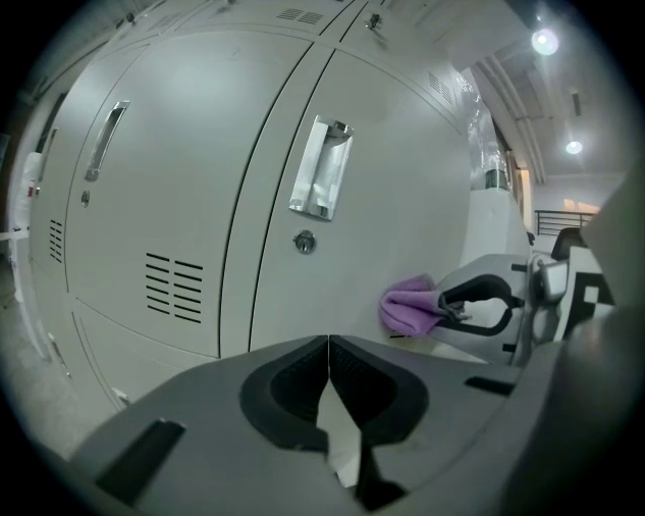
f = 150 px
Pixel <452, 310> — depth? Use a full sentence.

Seen from the camera, pixel <452, 310> lies at a depth of 129 mm.

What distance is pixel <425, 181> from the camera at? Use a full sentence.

In this image, the depth of pixel <425, 181> is roughly 166 mm.

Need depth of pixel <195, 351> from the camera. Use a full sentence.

Relative to the camera, pixel <195, 351> sits at a depth of 123 mm.

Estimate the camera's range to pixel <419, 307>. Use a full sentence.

Along the camera's viewing axis, pixel <419, 307> is 128 mm out.

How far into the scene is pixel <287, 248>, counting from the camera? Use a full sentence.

Relative to the camera, pixel <287, 248> sits at a depth of 136 mm.

